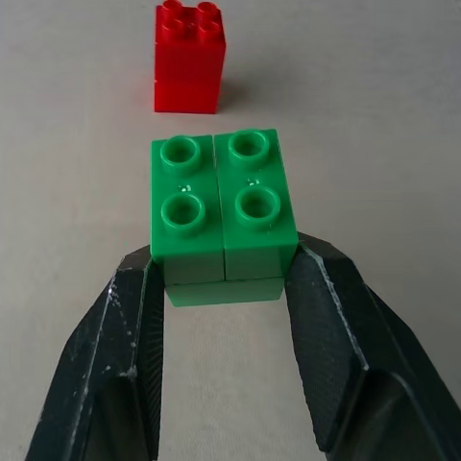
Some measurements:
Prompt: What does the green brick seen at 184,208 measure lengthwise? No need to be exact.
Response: The overall length of the green brick seen at 184,208 works out to 4 centimeters.

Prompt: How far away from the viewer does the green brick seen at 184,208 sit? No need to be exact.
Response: The green brick seen at 184,208 sits 9 centimeters from the camera.

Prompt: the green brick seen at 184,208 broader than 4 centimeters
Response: no

